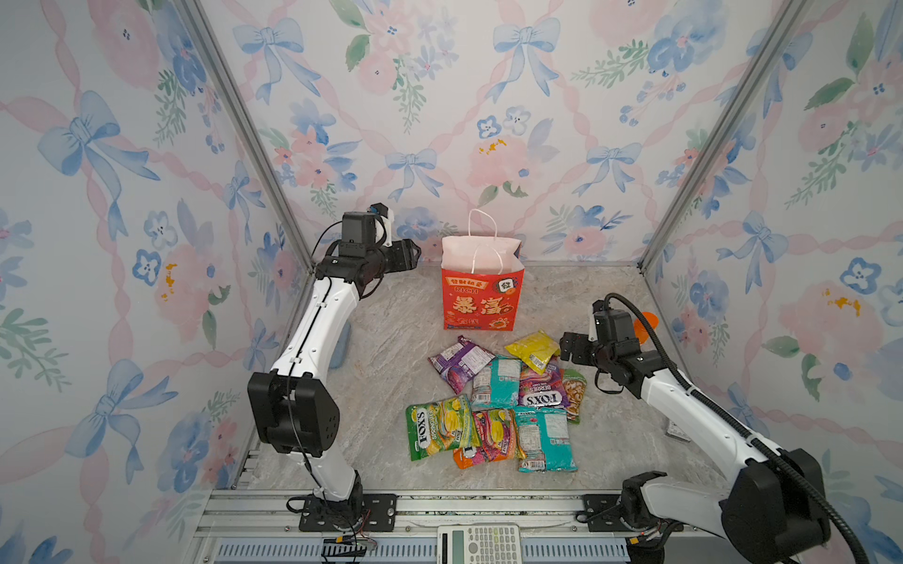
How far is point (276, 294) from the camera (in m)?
1.071
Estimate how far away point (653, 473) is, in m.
0.677
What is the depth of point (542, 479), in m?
0.804
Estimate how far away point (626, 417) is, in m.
0.895
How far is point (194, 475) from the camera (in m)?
0.728
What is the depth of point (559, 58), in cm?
79.8
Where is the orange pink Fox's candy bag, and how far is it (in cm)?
(495, 429), 84.0 cm
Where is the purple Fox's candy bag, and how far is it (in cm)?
(549, 388), 90.0 cm
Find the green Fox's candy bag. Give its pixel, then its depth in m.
(436, 427), 0.843 m
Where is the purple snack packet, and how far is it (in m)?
(455, 364), 0.945 m
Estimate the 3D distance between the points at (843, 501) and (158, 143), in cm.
136.2
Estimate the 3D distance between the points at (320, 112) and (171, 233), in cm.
45.3
